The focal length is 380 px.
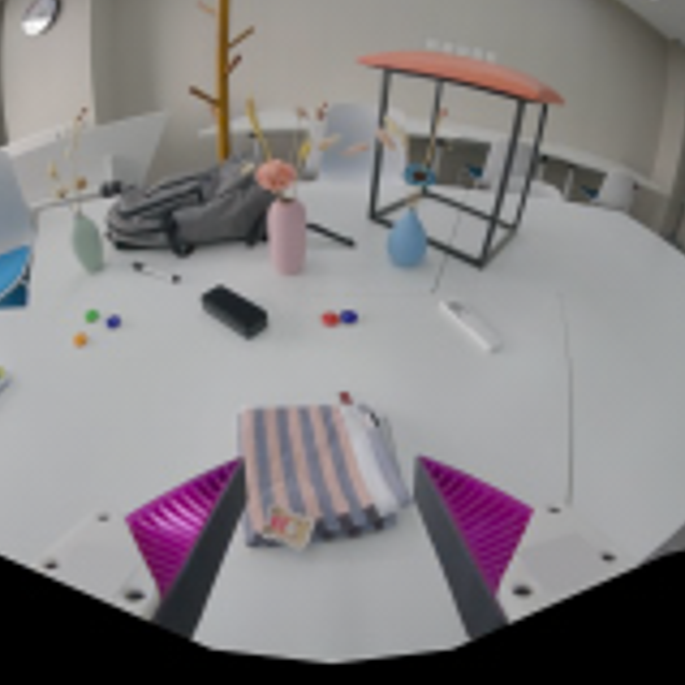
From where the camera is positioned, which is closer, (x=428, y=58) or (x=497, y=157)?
(x=428, y=58)

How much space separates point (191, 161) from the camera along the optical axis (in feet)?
8.360

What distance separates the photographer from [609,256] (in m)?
1.025

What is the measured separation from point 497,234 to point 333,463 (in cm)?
86.6

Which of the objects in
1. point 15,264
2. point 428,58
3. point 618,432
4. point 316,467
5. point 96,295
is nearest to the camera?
point 316,467

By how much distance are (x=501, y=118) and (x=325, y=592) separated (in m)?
3.230

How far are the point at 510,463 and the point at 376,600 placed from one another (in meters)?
0.260

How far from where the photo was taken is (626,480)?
0.429 m

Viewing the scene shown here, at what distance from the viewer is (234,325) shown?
2.010 ft

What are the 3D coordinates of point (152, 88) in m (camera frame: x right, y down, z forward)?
(-1.422, -1.893, 2.074)

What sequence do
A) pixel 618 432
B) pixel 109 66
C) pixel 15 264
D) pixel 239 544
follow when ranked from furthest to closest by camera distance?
pixel 109 66, pixel 15 264, pixel 618 432, pixel 239 544

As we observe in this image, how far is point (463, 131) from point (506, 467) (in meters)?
2.515

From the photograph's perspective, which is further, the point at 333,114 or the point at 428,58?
the point at 333,114

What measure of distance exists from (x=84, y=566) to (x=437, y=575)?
39.3 centimetres

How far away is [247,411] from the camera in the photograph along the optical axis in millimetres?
479

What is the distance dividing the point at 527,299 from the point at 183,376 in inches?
28.13

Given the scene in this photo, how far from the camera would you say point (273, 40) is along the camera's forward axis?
6.542 ft

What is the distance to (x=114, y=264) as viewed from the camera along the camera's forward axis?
76.7cm

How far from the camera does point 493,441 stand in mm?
495

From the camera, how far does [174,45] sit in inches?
73.46

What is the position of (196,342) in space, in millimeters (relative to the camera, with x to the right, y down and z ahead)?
(-245, 2, 601)

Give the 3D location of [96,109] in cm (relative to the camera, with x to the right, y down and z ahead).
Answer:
(-172.0, -160.6, 181.8)

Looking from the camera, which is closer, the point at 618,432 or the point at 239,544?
the point at 239,544
